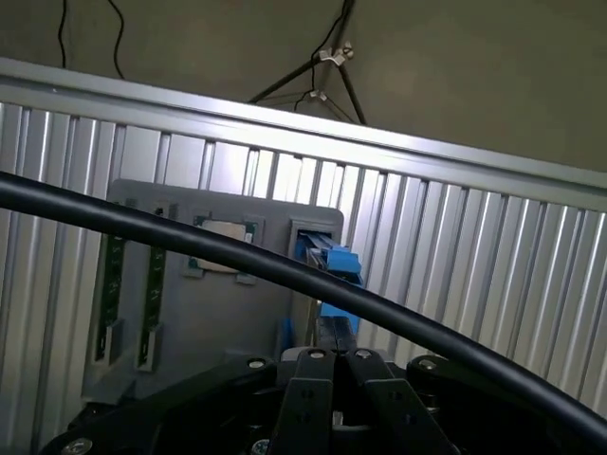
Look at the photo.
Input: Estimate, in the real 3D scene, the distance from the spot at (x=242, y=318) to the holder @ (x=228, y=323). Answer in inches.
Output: 0.5 in
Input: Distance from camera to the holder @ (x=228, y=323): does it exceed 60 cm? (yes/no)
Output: no
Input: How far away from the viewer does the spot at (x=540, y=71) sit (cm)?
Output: 124.2 cm
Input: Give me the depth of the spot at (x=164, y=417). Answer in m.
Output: 0.082 m
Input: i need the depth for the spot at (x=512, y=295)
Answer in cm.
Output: 36.1 cm
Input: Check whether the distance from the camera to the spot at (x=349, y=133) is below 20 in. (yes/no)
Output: yes
